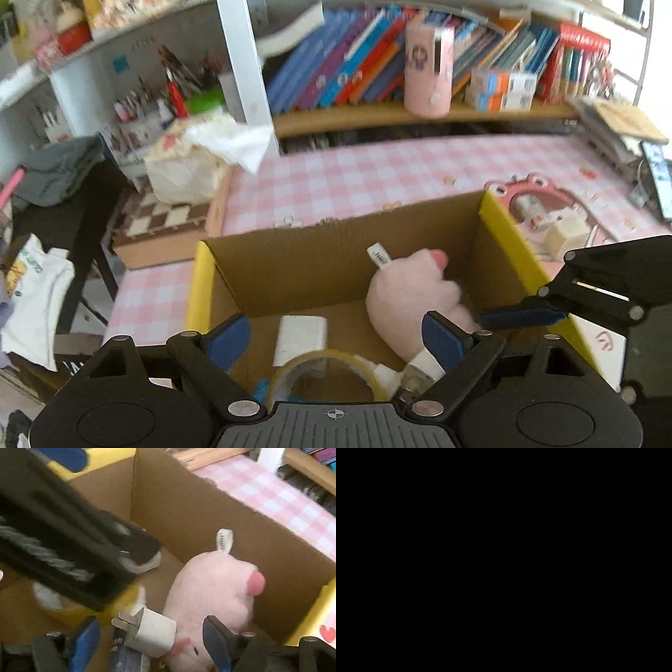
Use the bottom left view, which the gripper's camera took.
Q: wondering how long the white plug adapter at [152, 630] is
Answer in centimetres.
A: 4.7cm
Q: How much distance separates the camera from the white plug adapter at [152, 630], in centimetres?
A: 19.3cm
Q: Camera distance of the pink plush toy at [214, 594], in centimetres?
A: 20.9cm
